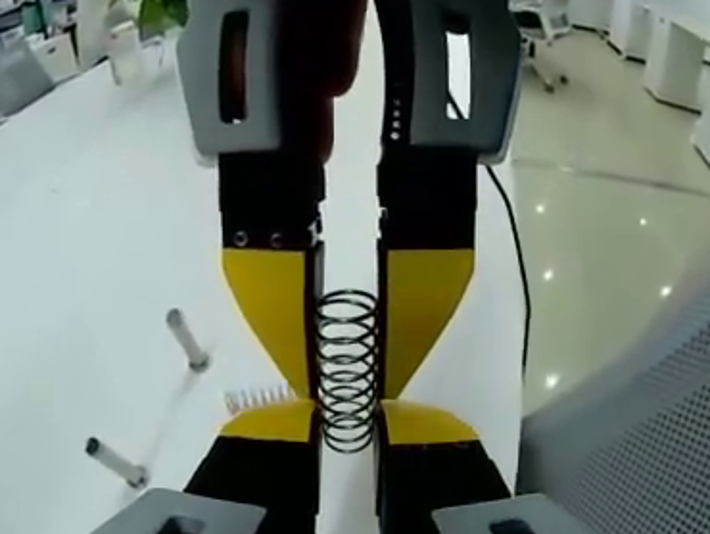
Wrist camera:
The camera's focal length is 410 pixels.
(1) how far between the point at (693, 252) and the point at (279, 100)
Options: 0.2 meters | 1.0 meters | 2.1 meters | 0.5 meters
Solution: 2.1 meters
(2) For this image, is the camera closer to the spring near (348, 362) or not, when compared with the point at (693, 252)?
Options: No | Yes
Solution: Yes
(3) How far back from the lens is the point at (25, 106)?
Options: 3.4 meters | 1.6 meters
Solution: 1.6 meters
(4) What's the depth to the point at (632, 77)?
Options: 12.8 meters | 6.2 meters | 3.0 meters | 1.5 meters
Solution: 3.0 meters
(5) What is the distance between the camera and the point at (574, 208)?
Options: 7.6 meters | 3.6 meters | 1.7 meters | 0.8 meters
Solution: 1.7 meters
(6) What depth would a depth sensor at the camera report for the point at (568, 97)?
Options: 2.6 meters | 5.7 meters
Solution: 2.6 meters
